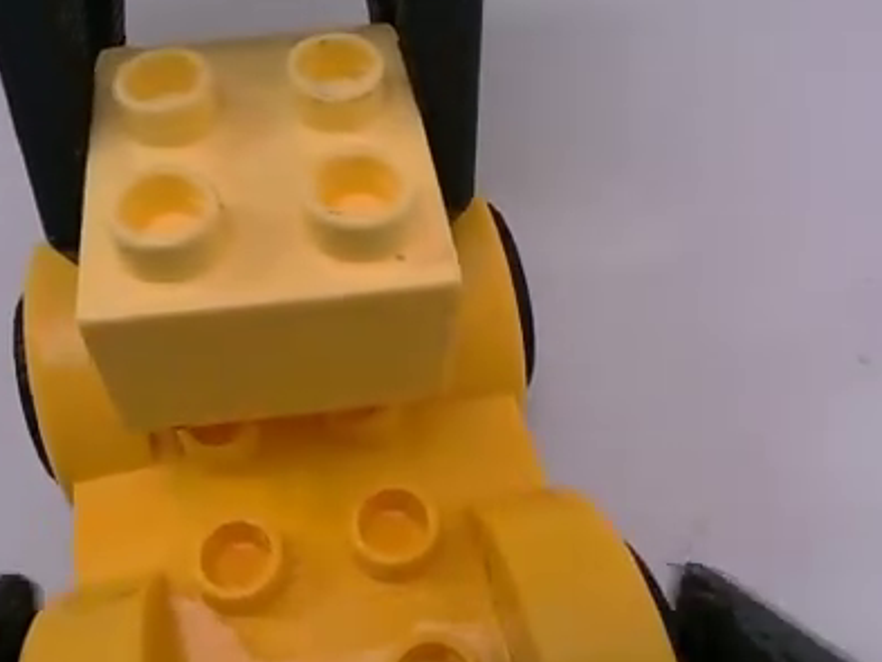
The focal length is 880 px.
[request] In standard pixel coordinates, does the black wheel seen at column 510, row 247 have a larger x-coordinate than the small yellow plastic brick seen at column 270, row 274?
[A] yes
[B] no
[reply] [A] yes
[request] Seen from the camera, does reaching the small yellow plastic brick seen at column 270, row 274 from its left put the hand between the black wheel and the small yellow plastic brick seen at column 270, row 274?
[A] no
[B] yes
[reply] [A] no
